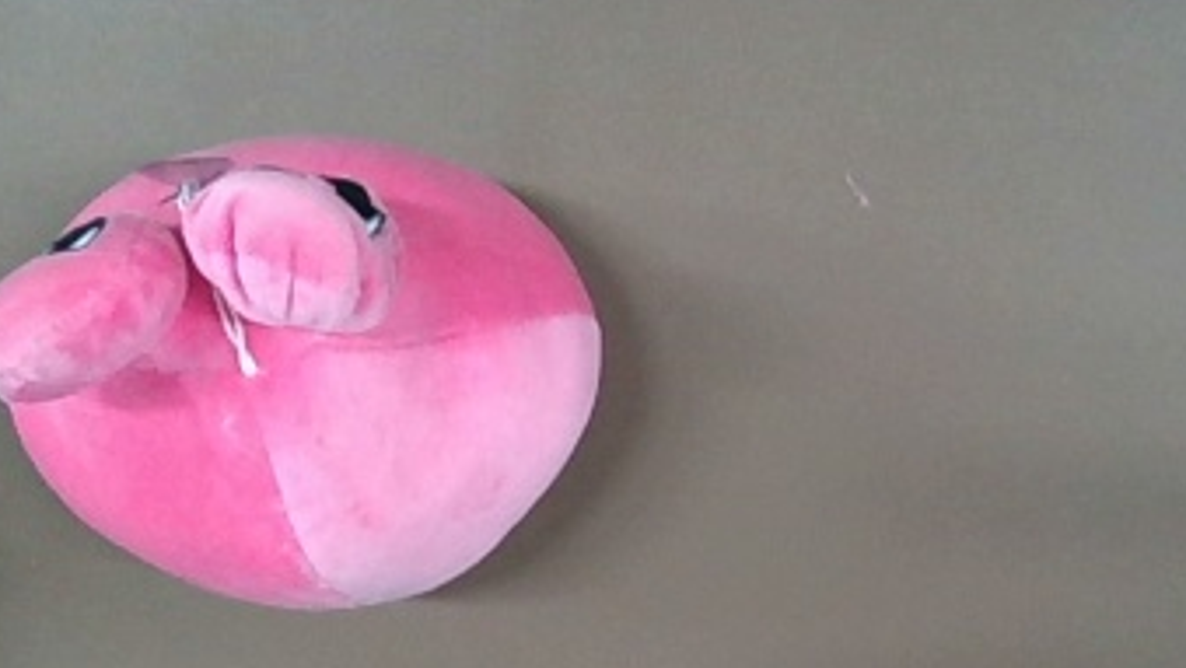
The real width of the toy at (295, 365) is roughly 16.8 centimetres.
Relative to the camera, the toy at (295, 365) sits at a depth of 37.6 centimetres.
